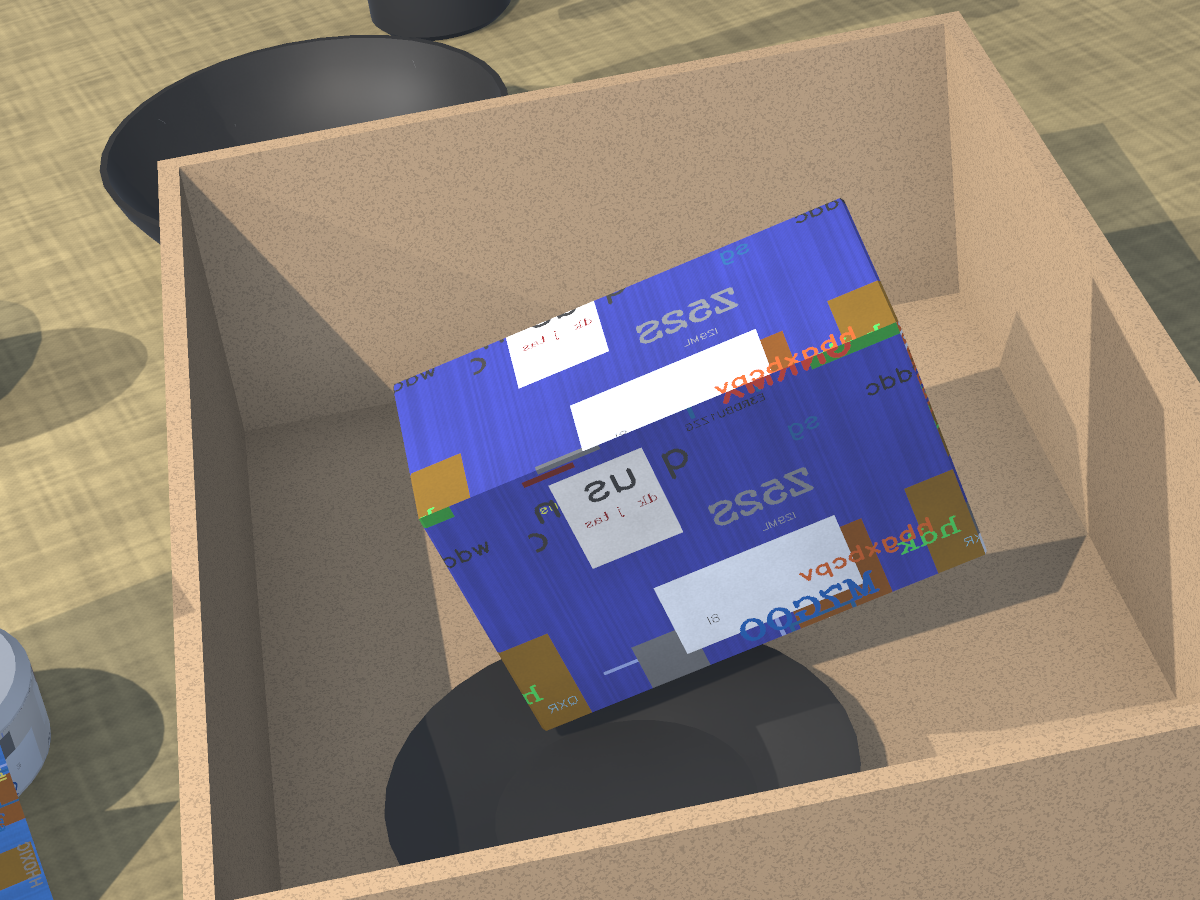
How much distance separates the camera from the box at [686, 467]? Measure in cm. Reply in plain English. -> It's roughly 76.8 centimetres from the lens.
As seen in the photo, which lies farther from the camera: the spot at pixel [922, 803] or the spot at pixel [703, 51]? Reply in plain English. -> The more distant is the spot at pixel [703, 51].
Does the spot at pixel [877, 871] fall at a range of less than 29 centimetres from the camera? -> no
Is the spot at pixel [493, 295] located more distant from the camera compared to the spot at pixel [271, 131]? -> no
Tell me the distance from the viewpoint to the spot at pixel [1165, 701]. Measure in cm. Reply in plain English. -> About 82.1 centimetres from the camera.
